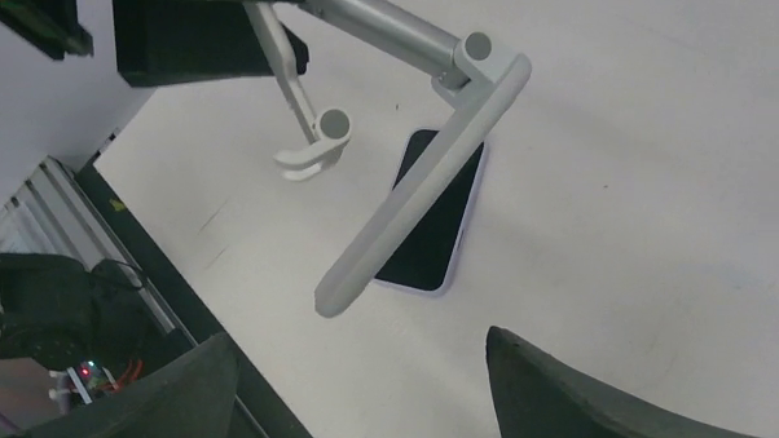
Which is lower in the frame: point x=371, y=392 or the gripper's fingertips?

Point x=371, y=392.

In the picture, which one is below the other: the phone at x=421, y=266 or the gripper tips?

The gripper tips.

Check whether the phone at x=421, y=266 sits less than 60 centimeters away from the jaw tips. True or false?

True.

